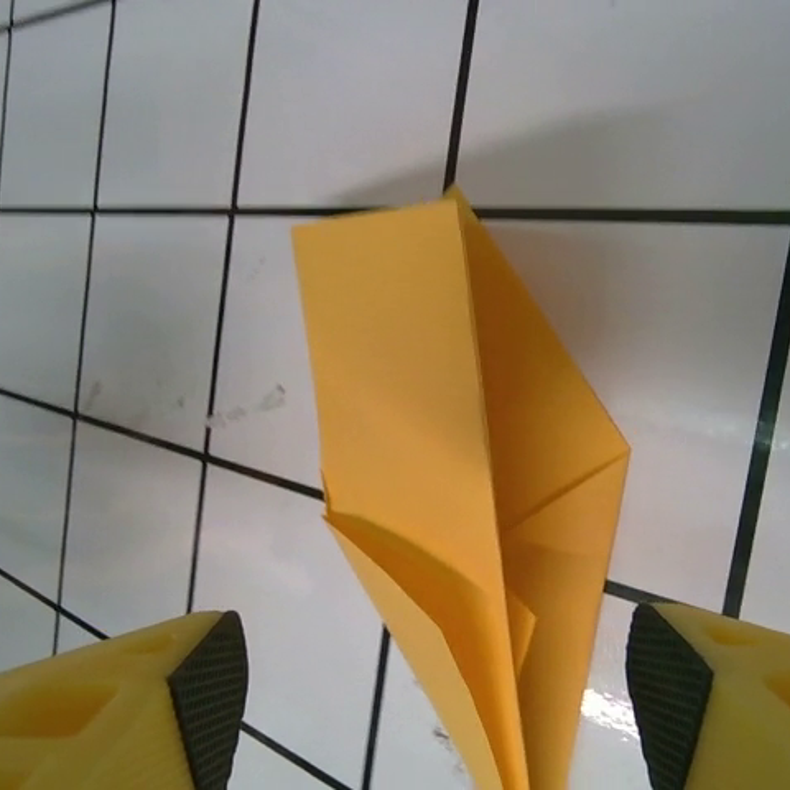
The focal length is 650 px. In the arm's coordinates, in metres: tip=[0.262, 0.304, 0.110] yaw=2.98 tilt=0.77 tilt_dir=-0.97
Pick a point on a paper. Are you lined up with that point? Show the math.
Paper: at (476, 456)
Where the gripper would land, going straight down: (635, 546)
Error right in the image ≈ -0.025 m
Error up in the image ≈ 0.025 m
Image right, in the arm's axes = (cos(yaw), sin(yaw)) = (cos(2.98), sin(2.98)) = (-0.987, 0.161)
Image up, in the arm's axes = (-sin(yaw), cos(yaw)) = (-0.161, -0.987)
Move = error right × image right + error up × image up = -0.025 × (-0.987, 0.161) + 0.025 × (-0.161, -0.987) = (0.021, -0.029) m
Target = tip + move = (0.262, 0.304) + (0.021, -0.029) = (0.283, 0.275) m
Distance to move = √(0.021² + (-0.029)²) = 0.036 m
Lined up (within 0.02 m)? 0.036 ≥ 0.02, so no
